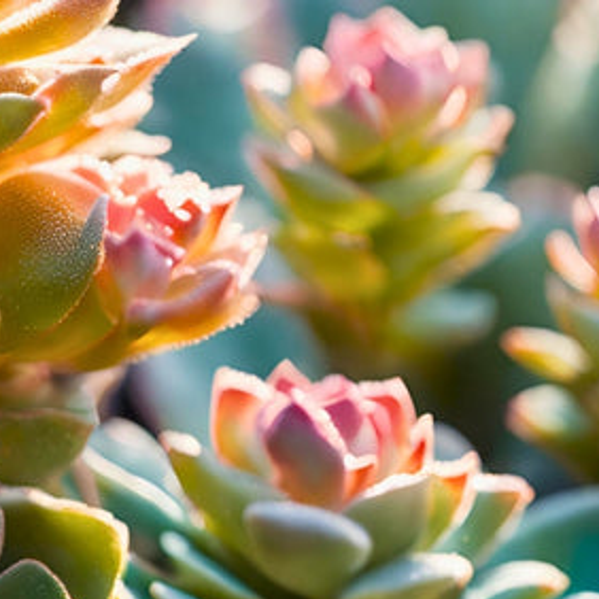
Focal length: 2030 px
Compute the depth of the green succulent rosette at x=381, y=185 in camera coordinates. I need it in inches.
13.6
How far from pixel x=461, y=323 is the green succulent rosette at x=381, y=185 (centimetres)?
4.6
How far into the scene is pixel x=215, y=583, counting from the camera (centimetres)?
29.0
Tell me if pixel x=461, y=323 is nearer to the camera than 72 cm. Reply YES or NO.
YES
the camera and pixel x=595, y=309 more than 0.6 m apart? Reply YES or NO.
NO
